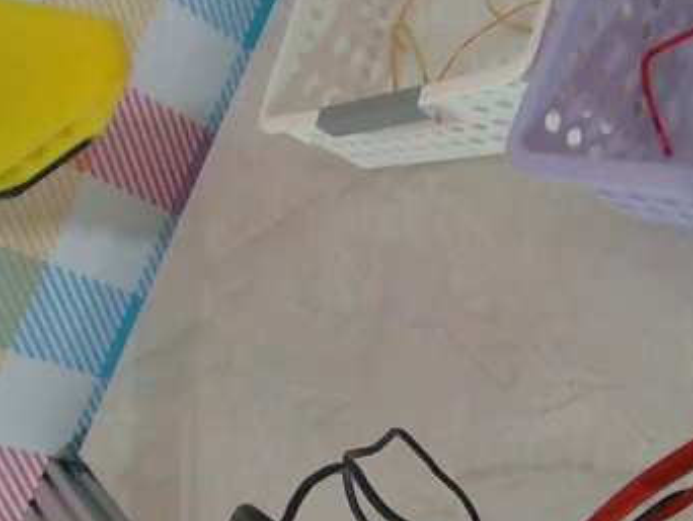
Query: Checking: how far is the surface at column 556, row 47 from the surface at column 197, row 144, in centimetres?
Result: 51.3 cm
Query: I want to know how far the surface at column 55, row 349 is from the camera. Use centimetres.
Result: 74.3 cm
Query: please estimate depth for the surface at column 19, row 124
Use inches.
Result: 8.8 in
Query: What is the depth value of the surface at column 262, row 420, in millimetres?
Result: 526 mm
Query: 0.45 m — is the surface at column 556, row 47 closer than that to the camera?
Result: yes
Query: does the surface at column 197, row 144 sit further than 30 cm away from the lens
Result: yes
